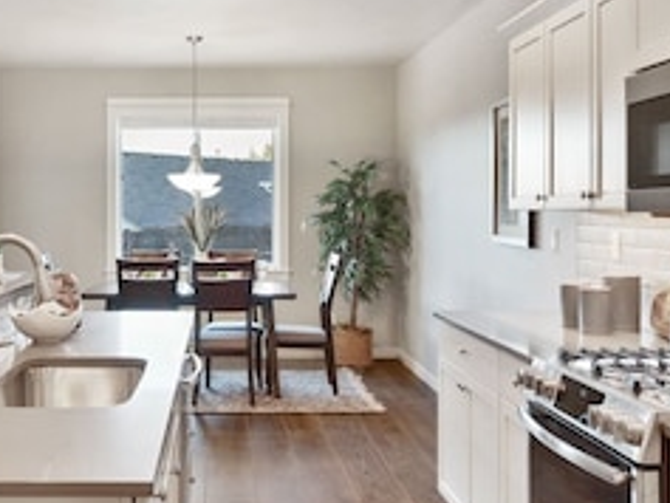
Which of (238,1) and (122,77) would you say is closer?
(238,1)

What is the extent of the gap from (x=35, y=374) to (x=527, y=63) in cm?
237

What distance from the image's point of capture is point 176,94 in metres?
7.89

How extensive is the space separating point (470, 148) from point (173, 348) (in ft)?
10.4

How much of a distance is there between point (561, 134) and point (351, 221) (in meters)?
3.99

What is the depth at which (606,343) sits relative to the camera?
3.10m

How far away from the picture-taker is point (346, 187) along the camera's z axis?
7.54 metres

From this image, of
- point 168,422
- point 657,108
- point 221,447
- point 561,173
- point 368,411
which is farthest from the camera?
point 368,411

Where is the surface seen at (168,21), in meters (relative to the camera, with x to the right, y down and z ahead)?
(-1.11, -1.52, 5.85)

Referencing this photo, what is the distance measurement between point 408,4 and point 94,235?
3792mm

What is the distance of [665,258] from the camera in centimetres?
343

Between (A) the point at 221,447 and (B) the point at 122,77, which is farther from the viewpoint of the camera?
(B) the point at 122,77

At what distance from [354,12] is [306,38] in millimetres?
919

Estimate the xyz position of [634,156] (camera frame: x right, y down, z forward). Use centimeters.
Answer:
(85, -28, 272)

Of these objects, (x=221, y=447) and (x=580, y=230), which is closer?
(x=580, y=230)

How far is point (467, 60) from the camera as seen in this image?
571cm

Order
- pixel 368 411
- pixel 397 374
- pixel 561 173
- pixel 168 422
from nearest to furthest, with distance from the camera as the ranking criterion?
pixel 168 422
pixel 561 173
pixel 368 411
pixel 397 374

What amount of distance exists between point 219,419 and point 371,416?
95 cm

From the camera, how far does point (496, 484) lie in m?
3.26

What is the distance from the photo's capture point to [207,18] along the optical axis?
19.0 ft

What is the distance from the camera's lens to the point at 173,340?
318 cm

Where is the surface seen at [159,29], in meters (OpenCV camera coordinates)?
(-1.22, -1.54, 6.13)

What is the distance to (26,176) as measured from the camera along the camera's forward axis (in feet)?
25.6
